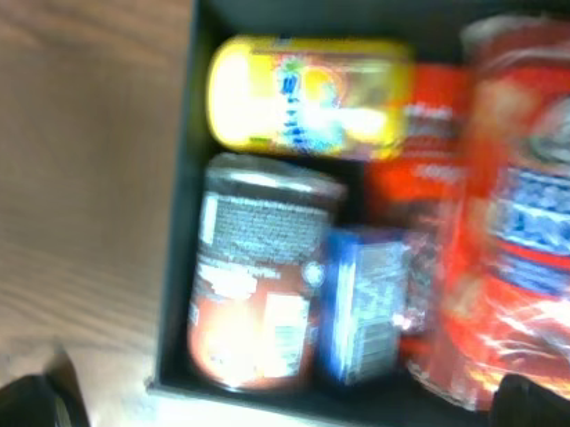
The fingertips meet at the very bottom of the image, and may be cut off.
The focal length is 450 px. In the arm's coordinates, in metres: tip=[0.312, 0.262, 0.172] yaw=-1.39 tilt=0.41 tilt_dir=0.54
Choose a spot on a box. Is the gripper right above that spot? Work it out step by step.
Box: at (393, 408)
Where the gripper would land: (309, 308)
Error right in the image ≈ 0.039 m
Error up in the image ≈ -0.044 m
Image right, in the arm's axes = (cos(yaw), sin(yaw)) = (cos(-1.39), sin(-1.39)) = (0.180, -0.984)
Image up, in the arm's axes = (-sin(yaw), cos(yaw)) = (0.984, 0.180)
Move = error right · image right + error up · image up = 0.039 · (0.180, -0.984) + (-0.044) · (0.984, 0.180) = (-0.036, -0.046) m
Goal = tip + move = (0.312, 0.262) + (-0.036, -0.046) = (0.276, 0.216) m
Distance to move = √((-0.036)² + (-0.046)²) = 0.058 m
Lined up (within 0.02 m)? 0.058 ≥ 0.02, so no
